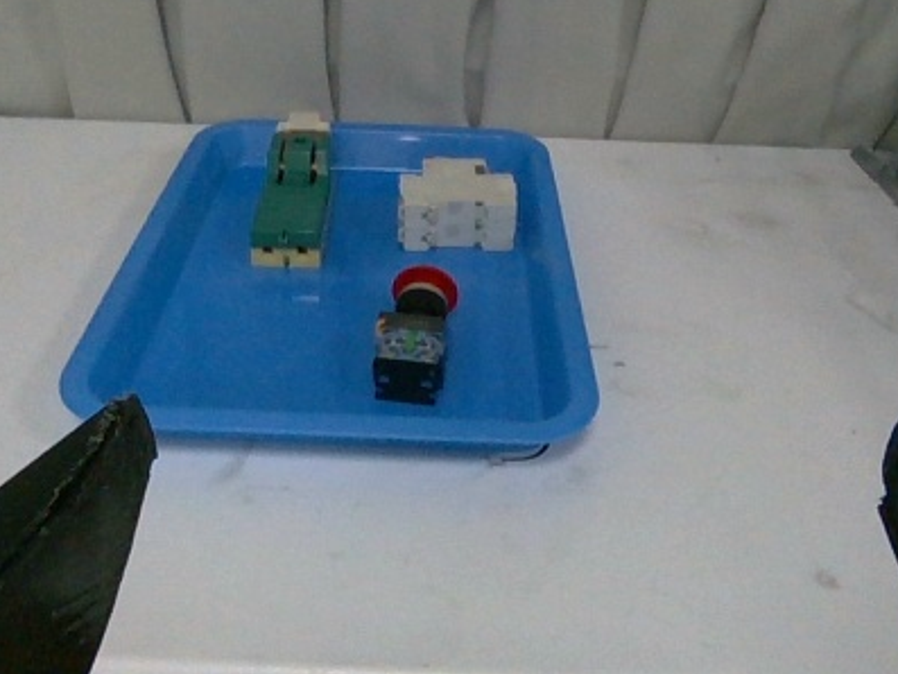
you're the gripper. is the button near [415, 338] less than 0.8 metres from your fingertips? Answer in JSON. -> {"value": true}
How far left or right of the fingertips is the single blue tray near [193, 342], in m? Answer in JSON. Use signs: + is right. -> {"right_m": -0.136}
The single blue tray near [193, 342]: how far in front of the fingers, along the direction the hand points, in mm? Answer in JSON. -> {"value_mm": 328}
